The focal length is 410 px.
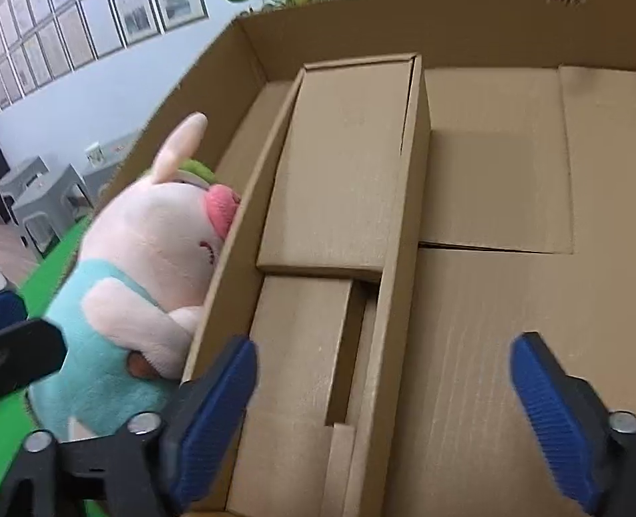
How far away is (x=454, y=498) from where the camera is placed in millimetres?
142

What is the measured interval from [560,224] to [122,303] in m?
0.210

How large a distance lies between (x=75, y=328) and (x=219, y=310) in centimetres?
6.8

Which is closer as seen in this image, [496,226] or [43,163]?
[496,226]

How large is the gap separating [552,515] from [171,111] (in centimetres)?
32.6

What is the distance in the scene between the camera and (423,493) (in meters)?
0.148

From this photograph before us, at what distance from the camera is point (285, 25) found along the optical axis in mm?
287

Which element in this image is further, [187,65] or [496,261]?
[187,65]

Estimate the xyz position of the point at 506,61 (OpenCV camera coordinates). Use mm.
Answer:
(130, -140, 245)

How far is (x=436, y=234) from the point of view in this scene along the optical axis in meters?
0.209

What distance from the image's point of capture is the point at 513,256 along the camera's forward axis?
186 mm

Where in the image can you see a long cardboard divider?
(382,300)

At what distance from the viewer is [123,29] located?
135.7 centimetres

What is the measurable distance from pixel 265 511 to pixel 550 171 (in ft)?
0.724

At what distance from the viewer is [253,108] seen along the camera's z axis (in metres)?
0.336

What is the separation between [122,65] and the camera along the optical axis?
4.869ft

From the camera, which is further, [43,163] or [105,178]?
[43,163]

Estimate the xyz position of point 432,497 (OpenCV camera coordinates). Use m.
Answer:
(0.044, 0.101, 0.146)
